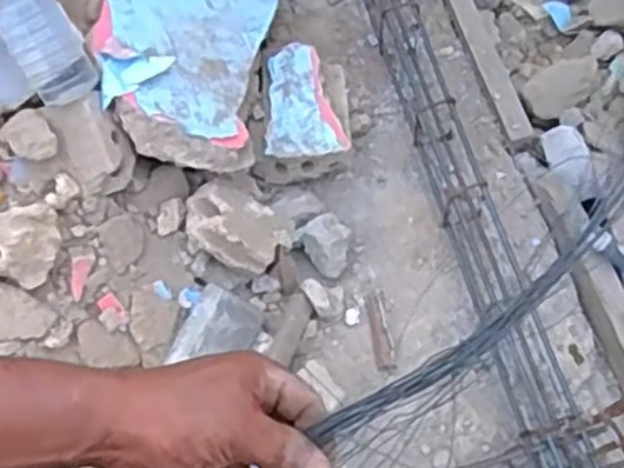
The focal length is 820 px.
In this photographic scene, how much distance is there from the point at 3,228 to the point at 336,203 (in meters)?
0.584

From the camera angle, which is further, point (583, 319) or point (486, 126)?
point (486, 126)

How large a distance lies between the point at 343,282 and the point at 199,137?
365 mm

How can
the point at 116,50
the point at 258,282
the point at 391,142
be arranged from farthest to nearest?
the point at 391,142 → the point at 258,282 → the point at 116,50

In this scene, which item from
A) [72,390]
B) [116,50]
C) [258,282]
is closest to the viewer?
[72,390]

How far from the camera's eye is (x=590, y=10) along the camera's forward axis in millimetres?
1714

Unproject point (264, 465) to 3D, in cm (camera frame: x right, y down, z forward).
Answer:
(-2.6, 12.7, 45.8)

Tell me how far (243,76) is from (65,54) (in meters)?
0.298

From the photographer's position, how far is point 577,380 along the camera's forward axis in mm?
1383

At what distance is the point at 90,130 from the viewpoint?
1254 millimetres

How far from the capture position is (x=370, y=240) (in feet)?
4.857

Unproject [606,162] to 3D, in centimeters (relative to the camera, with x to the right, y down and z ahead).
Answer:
(55.2, -13.5, 151.6)

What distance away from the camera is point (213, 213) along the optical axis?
1.372 metres

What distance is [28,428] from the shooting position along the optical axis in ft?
1.399

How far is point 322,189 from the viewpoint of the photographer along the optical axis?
150.1 centimetres

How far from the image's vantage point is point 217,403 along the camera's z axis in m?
0.452

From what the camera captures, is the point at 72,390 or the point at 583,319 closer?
the point at 72,390

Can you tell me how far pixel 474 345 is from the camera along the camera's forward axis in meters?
1.390

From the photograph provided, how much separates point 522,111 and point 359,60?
0.335m

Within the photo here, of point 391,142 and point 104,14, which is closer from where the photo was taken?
point 104,14

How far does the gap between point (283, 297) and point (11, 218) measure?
1.500 feet

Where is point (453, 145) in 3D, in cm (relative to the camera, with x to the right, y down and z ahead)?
(26.2, -16.4, 150.3)

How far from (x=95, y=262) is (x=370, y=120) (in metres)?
0.593
